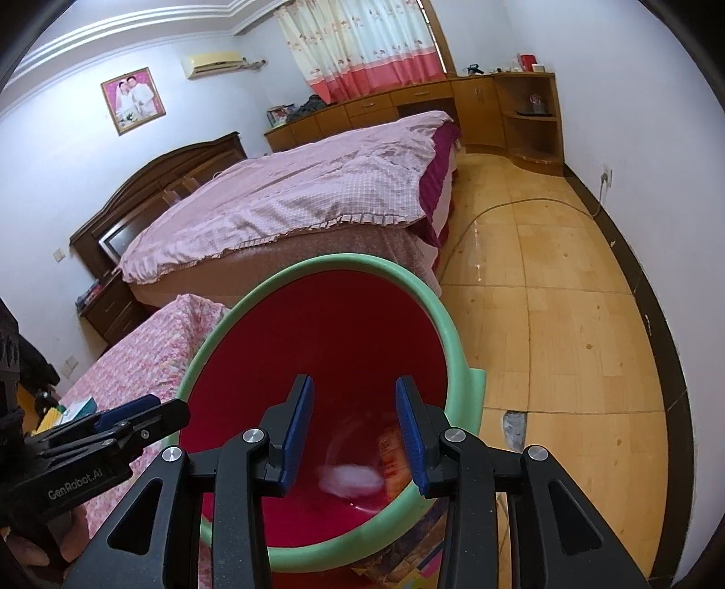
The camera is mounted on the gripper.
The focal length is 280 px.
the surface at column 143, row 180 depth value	167.1 cm.
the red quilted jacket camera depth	No red quilted jacket in view.
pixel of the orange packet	column 392, row 458
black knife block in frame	Nope.
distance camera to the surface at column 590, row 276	83.2 cm.
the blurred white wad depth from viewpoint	31.9 cm.
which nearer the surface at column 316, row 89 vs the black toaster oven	Not in the image.
